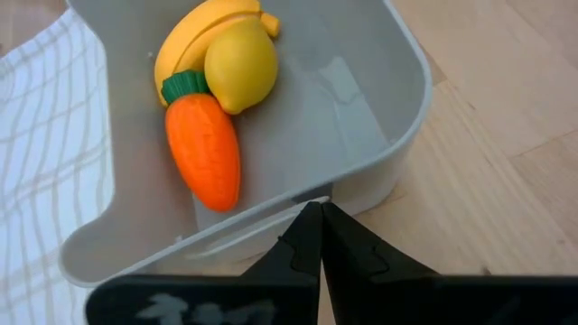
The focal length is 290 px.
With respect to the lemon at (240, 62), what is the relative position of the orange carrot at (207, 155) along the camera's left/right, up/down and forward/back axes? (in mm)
16 mm to the left; 51 mm down; 8 mm back.
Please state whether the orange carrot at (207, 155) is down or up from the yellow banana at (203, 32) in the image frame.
Down.
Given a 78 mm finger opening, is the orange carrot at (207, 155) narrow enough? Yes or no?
Yes.
